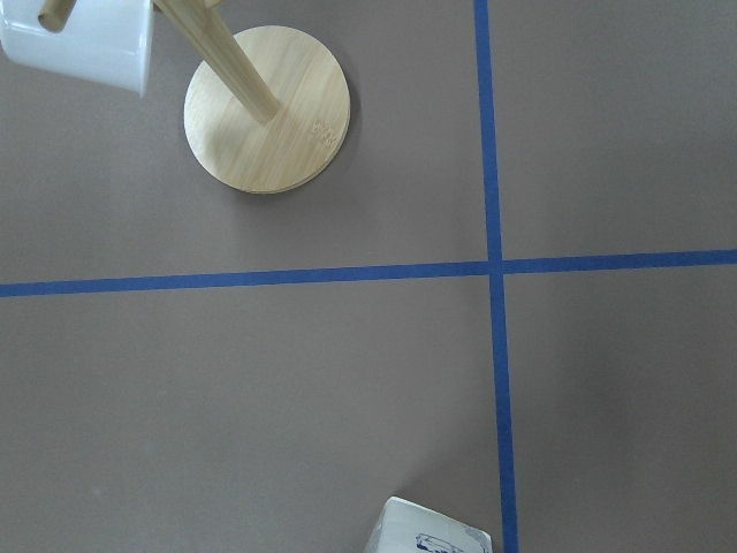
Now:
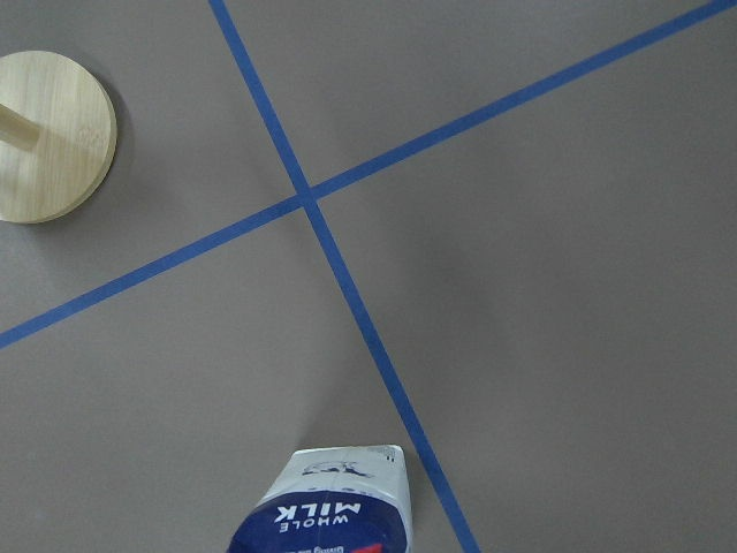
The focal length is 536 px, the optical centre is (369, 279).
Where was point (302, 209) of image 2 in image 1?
[487, 277]
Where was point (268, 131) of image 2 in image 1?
[484, 191]
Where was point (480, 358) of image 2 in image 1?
[600, 489]
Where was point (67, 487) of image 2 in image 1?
[181, 434]
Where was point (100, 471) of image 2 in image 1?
[215, 433]
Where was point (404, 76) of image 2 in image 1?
[638, 190]
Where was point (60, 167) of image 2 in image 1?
[284, 150]
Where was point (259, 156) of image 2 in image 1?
[467, 210]
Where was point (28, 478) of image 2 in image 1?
[151, 411]
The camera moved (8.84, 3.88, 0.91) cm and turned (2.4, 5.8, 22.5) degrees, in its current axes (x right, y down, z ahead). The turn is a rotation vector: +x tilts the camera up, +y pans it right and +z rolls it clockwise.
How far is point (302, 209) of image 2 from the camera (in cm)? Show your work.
Same point in image 1: (487, 277)
Lens distortion: small
Without the rotation = (487, 277) rotated by (-2.4, -5.8, -22.5) degrees = (427, 265)
Disparity in x = 427 − 302 = 125 px
Pixels from centre = 427 − 369 = 58 px
Depth = (focal length × move right − pixels from centre × move ahead) / disparity = (536 × 8.84 − 58 × 0.91) / 125 = (4738.24 − 52.78) / 125 = 4685.46 / 125 = 37.5 cm
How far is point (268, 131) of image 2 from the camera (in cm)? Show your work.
Same point in image 1: (484, 191)
Lens distortion: small
Without the rotation = (484, 191) rotated by (-2.4, -5.8, -22.5) degrees = (392, 188)
Disparity in x = 392 − 268 = 124 px
Pixels from centre = 392 − 369 = 23 px
Depth = (focal length × move right − pixels from centre × move ahead) / disparity = (536 × 8.84 − 23 × 0.91) / 124 = (4738.24 − 20.93) / 124 = 4717.31 / 124 = 38.0 cm
